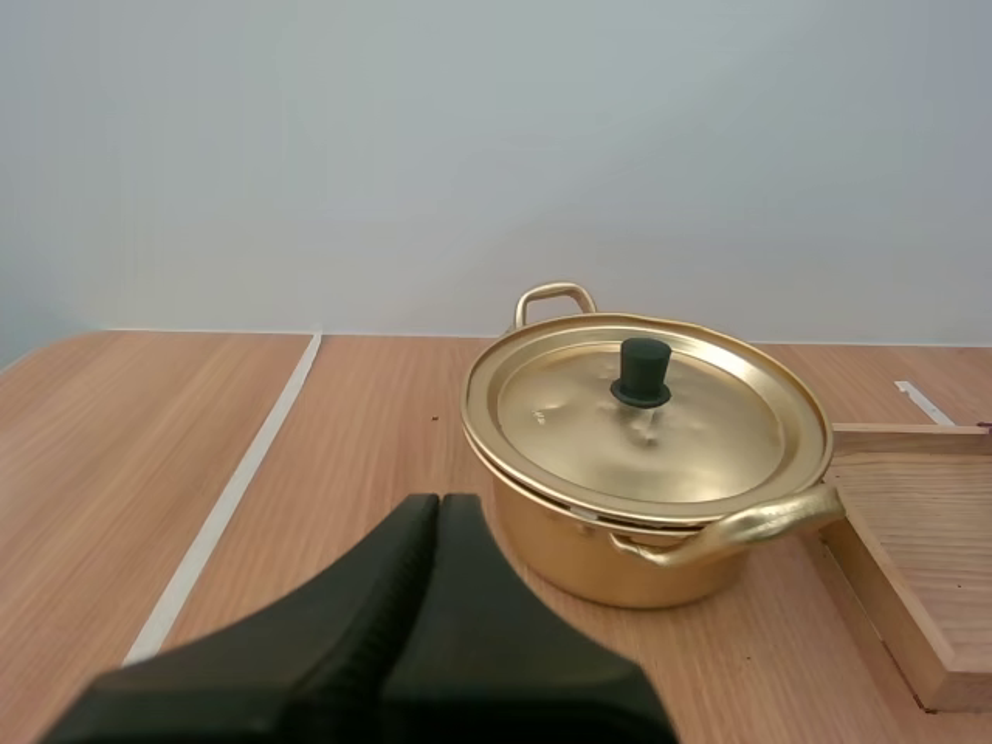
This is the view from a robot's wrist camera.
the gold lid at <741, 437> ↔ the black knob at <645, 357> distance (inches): 2.1
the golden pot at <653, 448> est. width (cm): 15.7
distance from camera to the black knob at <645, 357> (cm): 26.7
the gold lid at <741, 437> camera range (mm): 263
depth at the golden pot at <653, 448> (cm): 25.3
